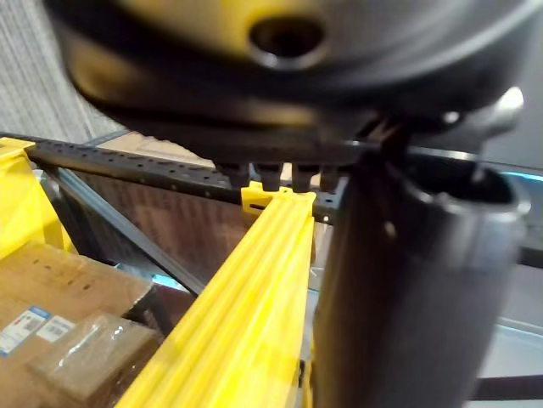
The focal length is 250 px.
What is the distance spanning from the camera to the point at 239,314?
0.174 m

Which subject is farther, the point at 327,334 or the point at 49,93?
the point at 49,93

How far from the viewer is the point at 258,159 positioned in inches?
2.45

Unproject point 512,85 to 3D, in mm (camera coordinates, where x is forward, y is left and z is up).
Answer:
(45, -42, 24)

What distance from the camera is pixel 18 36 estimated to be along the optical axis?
56.1 cm

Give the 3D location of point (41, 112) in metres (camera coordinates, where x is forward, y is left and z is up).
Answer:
(0.651, 0.633, 0.280)

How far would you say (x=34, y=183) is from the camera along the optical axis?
1.555ft

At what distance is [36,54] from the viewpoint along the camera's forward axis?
0.608 metres

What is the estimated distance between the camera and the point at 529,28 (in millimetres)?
38

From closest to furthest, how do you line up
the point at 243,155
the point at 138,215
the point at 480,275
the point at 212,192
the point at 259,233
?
1. the point at 480,275
2. the point at 243,155
3. the point at 259,233
4. the point at 212,192
5. the point at 138,215

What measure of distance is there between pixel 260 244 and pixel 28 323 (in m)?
0.378

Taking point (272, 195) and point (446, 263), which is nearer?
point (446, 263)

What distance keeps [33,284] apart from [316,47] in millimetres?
565

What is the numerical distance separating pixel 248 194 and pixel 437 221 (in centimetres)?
27.4

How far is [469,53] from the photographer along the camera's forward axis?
0.130 feet

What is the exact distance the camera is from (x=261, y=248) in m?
0.224

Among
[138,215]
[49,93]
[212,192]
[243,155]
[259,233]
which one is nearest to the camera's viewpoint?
[243,155]

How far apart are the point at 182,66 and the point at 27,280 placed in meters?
0.562

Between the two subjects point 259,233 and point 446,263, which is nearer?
point 446,263

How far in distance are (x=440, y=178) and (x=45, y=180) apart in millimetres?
665

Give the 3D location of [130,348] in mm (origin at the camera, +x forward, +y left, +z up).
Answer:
(266, 161, -136)

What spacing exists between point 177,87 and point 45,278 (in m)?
0.539

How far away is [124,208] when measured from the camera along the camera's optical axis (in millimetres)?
489
